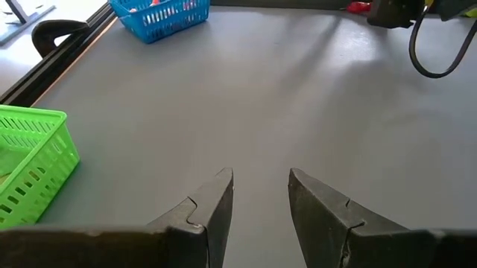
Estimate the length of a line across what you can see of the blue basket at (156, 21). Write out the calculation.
True size ≈ 13.8 cm
Opposite edges: (121, 21), (203, 21)
Size in the image = 203 - 121 = 82 px
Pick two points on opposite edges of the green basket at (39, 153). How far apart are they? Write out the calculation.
True size ≈ 9.4 cm
Opposite edges: (39, 109), (39, 217)
Size in the image = 217 - 109 = 108 px
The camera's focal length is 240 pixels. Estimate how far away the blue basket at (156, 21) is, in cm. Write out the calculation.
Distance = focal length · true size / size in the image = 240 · 13.8 / 82 = 40.4 cm
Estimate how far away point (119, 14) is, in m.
0.39
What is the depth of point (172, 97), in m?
0.31
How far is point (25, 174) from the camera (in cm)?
18.1
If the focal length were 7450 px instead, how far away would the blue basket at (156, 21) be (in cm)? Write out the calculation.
Distance = focal length · true size / size in the image = 7450 · 13.8 / 82 = 1253.8 cm
